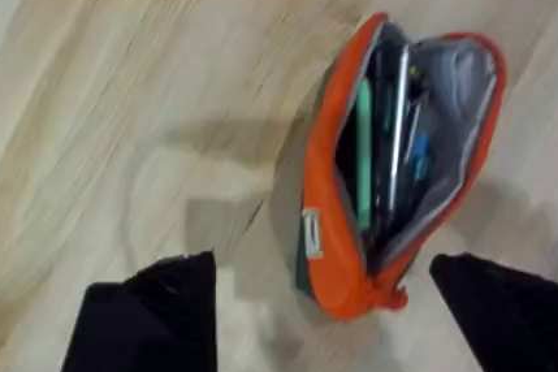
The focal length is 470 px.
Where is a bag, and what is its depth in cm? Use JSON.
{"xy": [355, 259], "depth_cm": 31.6}
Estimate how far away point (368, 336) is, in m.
0.406
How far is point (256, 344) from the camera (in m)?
0.416
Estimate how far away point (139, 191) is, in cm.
42.2
